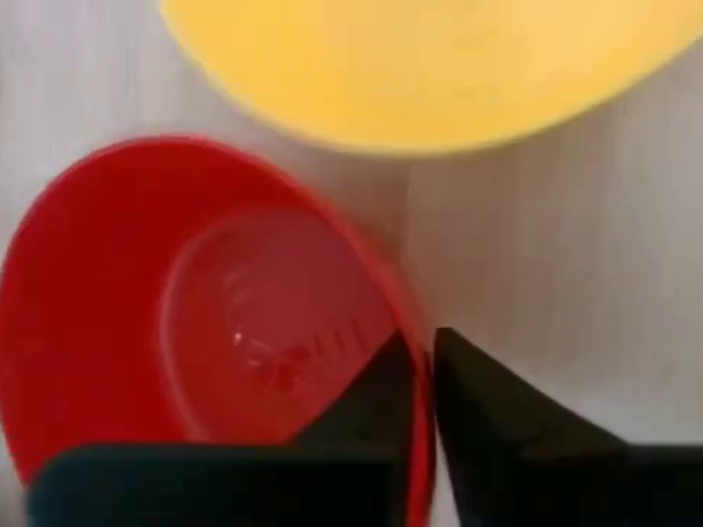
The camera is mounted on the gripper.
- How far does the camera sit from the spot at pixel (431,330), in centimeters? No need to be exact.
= 13
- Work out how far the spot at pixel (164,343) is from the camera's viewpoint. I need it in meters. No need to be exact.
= 0.15
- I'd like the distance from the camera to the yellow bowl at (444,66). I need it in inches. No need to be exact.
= 4
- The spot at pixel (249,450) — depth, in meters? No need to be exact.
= 0.04
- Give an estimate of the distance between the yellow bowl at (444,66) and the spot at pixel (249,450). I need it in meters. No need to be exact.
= 0.10
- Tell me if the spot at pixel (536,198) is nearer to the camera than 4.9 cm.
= no
